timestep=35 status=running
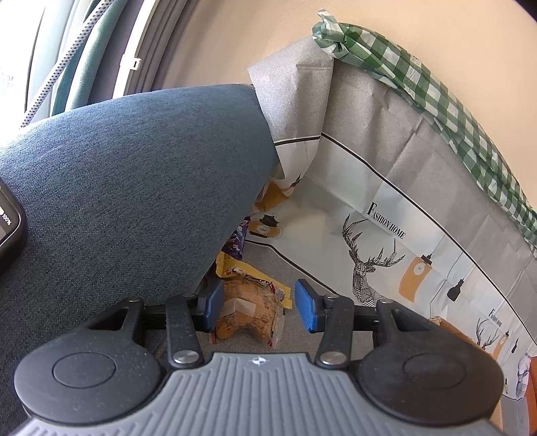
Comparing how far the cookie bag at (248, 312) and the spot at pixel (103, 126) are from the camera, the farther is the cookie bag at (248, 312).
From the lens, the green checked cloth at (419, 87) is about 0.381 m away.
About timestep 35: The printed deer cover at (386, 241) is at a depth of 0.524 m.
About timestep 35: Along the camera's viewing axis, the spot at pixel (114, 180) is 0.122 m out.
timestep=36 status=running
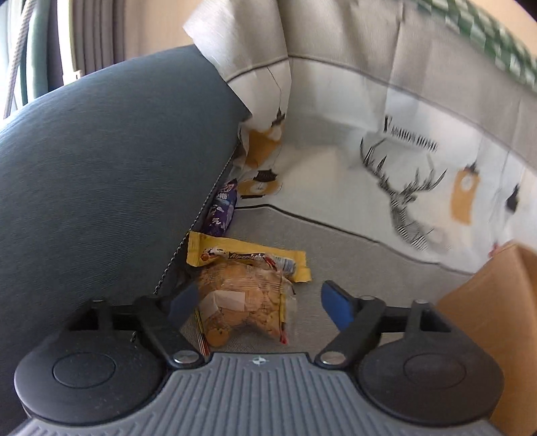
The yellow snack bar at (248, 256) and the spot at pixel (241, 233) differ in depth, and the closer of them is the yellow snack bar at (248, 256).
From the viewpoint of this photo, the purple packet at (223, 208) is 0.290 m away.
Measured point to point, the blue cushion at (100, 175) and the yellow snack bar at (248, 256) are 0.147 m apart.
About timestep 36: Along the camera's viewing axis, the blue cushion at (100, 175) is 0.116 m out.
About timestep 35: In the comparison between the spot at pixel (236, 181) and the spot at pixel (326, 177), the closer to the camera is the spot at pixel (236, 181).
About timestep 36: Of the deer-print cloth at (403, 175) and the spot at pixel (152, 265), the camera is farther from the deer-print cloth at (403, 175).
